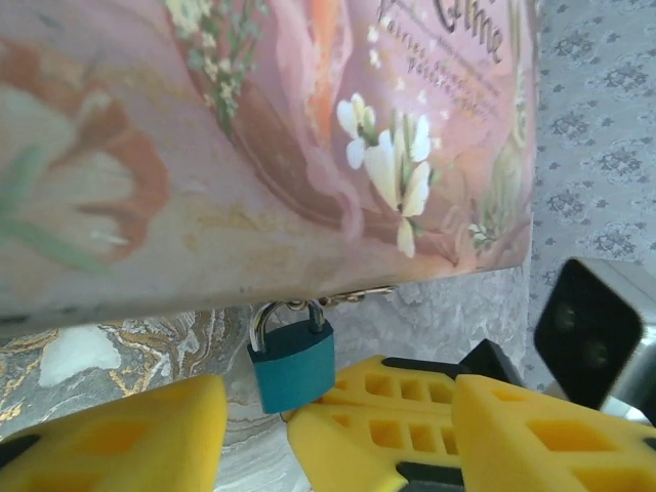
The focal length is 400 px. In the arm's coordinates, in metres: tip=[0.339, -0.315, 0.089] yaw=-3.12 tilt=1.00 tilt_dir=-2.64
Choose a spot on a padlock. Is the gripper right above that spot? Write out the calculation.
Padlock: at (294, 364)
Where the gripper would land: (259, 373)
Error right in the picture ≈ 0.008 m
Error up in the picture ≈ 0.002 m
Picture right, in the arm's axes = (cos(yaw), sin(yaw)) = (cos(-3.12), sin(-3.12)) = (-1.000, -0.022)
Picture up, in the arm's axes = (-sin(yaw), cos(yaw)) = (0.022, -1.000)
Move = error right * picture right + error up * picture up = 0.008 * (-1.000, -0.022) + 0.002 * (0.022, -1.000) = (-0.008, -0.002) m
Target = tip + move = (0.339, -0.315) + (-0.008, -0.002) = (0.331, -0.317) m
Distance to move = sqrt((-0.008)^2 + (-0.002)^2) = 0.008 m
Lined up (within 0.02 m)? 0.008 < 0.02, so yes
